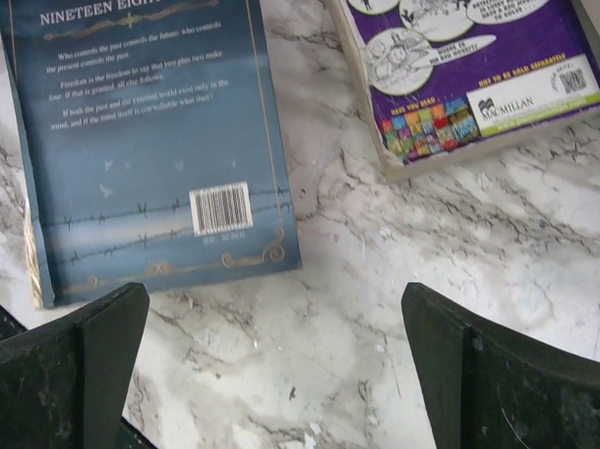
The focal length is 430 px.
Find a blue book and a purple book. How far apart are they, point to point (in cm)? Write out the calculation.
Blue book: pixel (141, 138), depth ≈ 22.5 cm
Purple book: pixel (472, 74), depth ≈ 24.8 cm
Offset across the image ≈ 19.1 cm
Depth offset = 24.8 - 22.5 = 2.3 cm
Total distance = √(offset across the image² + depth offset²) = √(19.1² + 2.3²) = 19.2 cm
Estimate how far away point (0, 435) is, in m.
0.07
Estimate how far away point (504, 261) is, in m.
0.26
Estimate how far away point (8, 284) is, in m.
0.34
